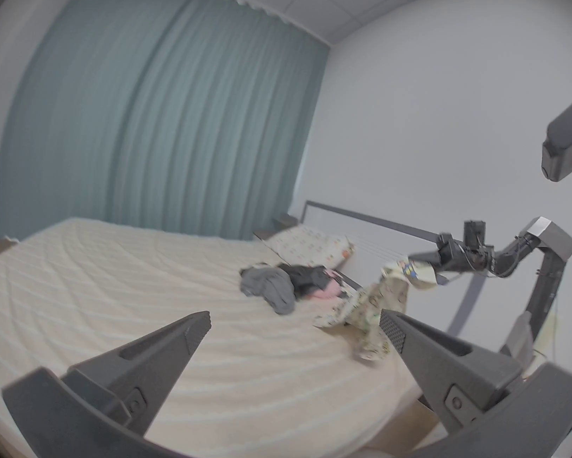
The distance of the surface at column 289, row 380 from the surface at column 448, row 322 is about 73cm.
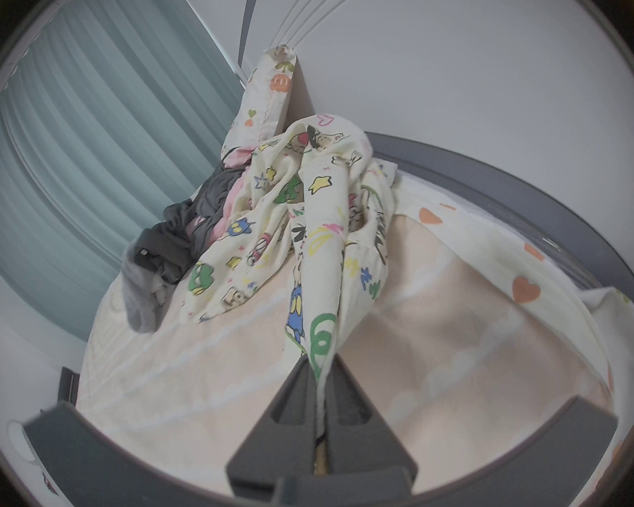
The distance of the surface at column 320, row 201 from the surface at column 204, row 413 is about 25cm.
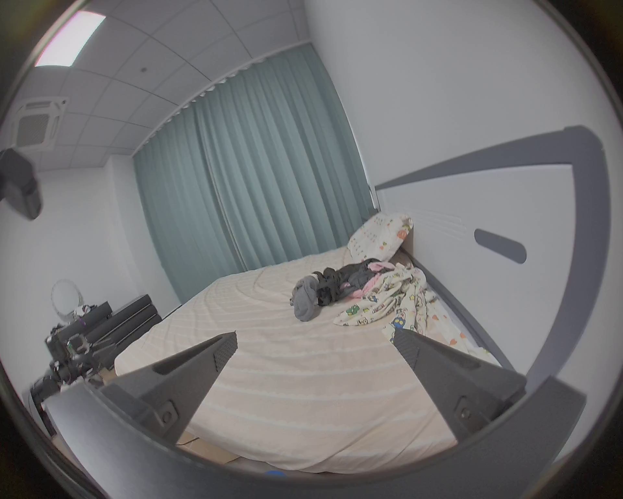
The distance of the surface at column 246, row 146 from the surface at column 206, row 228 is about 114cm.
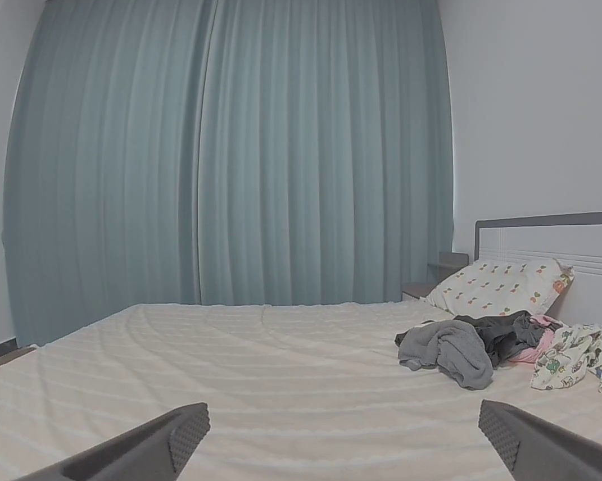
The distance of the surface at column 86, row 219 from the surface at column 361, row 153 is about 186cm.
